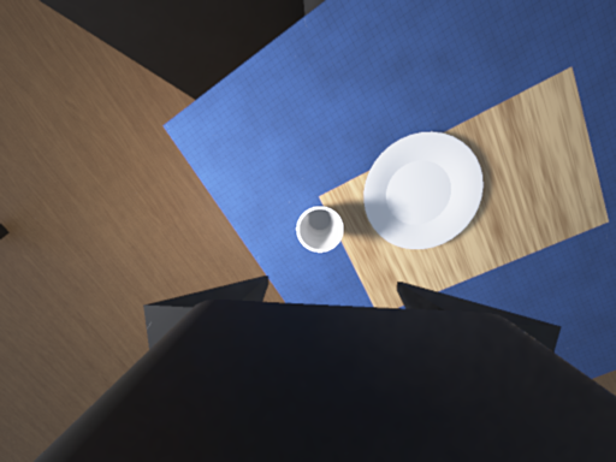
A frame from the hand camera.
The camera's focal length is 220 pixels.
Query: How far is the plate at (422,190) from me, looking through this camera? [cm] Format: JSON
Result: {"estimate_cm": 39.4}
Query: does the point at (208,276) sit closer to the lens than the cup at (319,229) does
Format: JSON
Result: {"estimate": false}
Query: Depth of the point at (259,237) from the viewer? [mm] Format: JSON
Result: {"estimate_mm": 434}
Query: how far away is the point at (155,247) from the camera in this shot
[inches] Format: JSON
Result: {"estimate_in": 52.2}
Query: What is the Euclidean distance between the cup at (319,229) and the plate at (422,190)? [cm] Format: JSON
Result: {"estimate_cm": 19.7}
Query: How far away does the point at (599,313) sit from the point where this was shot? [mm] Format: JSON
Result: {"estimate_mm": 438}
